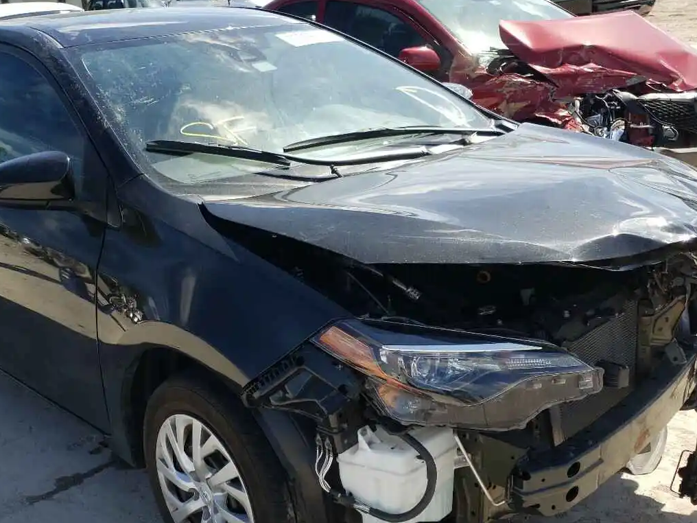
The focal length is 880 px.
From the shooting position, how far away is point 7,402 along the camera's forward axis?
14.1 feet

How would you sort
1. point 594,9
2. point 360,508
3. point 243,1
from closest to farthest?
point 360,508 < point 594,9 < point 243,1

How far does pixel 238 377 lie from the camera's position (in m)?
2.44

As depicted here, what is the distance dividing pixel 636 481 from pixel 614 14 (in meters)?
4.83

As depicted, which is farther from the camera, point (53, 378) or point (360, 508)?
point (53, 378)

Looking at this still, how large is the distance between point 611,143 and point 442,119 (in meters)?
0.68

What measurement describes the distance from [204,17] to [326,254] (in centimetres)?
181

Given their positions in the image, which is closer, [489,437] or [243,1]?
[489,437]

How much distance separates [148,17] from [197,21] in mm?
212

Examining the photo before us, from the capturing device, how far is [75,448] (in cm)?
384

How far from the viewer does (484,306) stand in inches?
104

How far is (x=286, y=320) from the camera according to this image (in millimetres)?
2399

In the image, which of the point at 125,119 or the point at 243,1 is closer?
the point at 125,119

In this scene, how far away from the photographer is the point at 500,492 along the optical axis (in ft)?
7.81

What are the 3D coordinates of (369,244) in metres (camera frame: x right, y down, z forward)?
(0.05, -0.04, 2.35)

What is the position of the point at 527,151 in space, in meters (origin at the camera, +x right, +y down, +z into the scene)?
(0.65, -0.40, 3.34)

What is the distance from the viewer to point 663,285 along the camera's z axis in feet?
9.16

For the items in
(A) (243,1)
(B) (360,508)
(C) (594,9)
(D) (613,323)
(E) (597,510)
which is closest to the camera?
(B) (360,508)

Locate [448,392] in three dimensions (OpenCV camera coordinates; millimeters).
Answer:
(238, 314, 2126)

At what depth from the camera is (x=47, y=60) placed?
3.29m

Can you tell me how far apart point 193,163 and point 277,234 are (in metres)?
0.69

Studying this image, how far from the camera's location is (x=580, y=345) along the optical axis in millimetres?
2636

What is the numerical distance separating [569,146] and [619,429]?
1.31 metres
